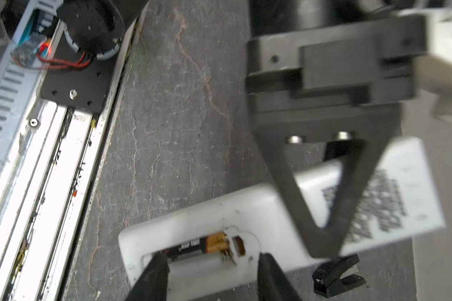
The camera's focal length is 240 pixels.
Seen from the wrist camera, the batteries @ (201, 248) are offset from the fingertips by 0.2 inches left.
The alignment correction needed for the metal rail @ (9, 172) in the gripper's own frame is 8.8 inches left and 2.9 inches down.
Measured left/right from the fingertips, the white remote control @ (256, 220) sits 1.0 inches right.
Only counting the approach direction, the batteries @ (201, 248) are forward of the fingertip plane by 1.2 inches.
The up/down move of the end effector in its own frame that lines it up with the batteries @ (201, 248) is 1.2 inches down.
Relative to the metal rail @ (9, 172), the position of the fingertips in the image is lower.
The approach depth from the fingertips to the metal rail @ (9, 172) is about 6.2 inches.
